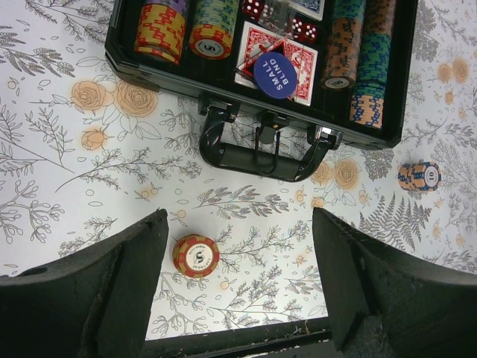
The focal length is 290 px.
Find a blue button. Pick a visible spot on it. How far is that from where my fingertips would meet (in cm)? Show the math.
Where the fingertips would meet: at (238, 218), depth ≈ 14.9 cm
Blue button: at (273, 72), depth ≈ 28.5 cm
Forward = object depth - fingertip depth = 28.5 - 14.9 = 13.6 cm
Right of the fingertips ≈ 3.2 cm
Down from the fingertips ≈ -12.4 cm
Distance = √(forward² + right² + down²) = √(13.6² + 3.2² + (-12.4)²) = 18.7 cm
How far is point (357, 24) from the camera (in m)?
0.32
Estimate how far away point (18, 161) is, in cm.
24.0
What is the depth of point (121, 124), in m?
0.27
